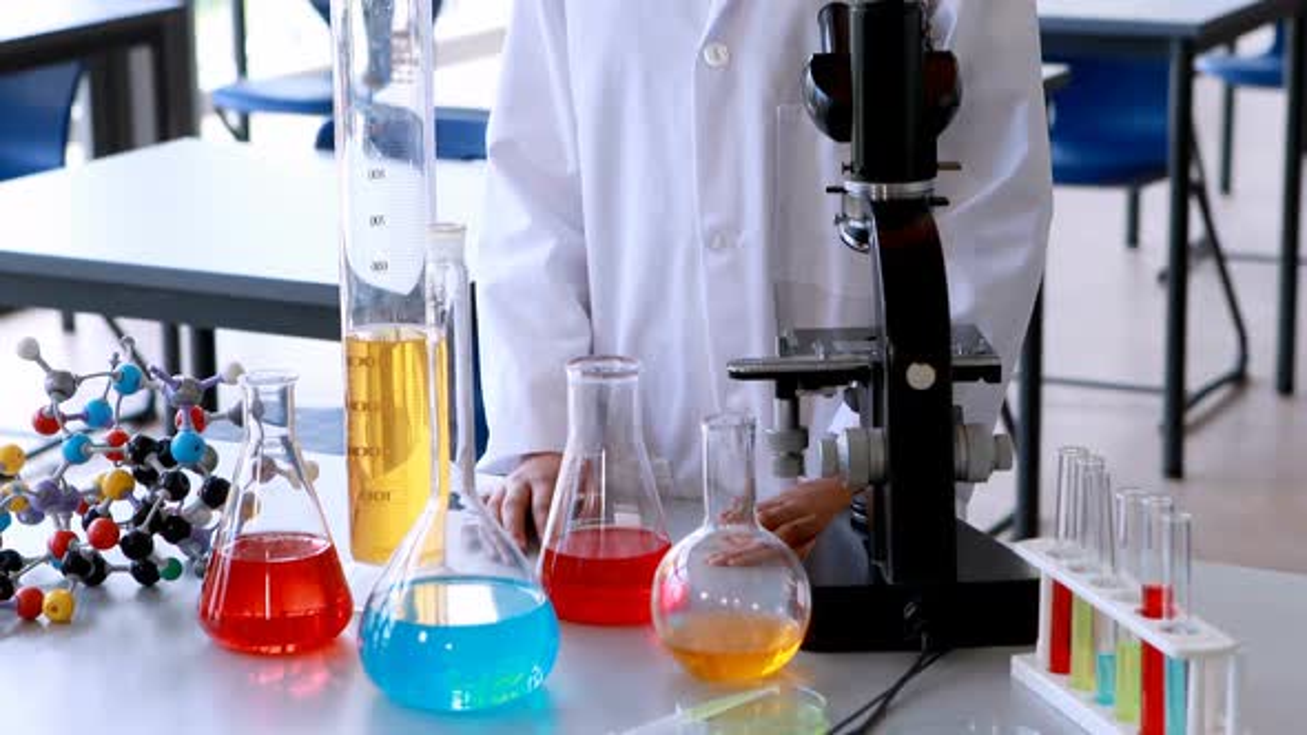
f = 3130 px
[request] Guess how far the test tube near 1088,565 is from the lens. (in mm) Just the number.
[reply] 1653
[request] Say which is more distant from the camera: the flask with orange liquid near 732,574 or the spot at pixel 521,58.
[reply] spot at pixel 521,58
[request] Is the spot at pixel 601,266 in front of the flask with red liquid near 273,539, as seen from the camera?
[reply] No.
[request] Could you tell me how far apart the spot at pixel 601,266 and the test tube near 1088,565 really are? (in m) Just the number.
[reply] 0.63
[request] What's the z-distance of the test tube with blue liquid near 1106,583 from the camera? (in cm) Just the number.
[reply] 163
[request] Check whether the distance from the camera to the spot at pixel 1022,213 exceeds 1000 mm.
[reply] Yes.
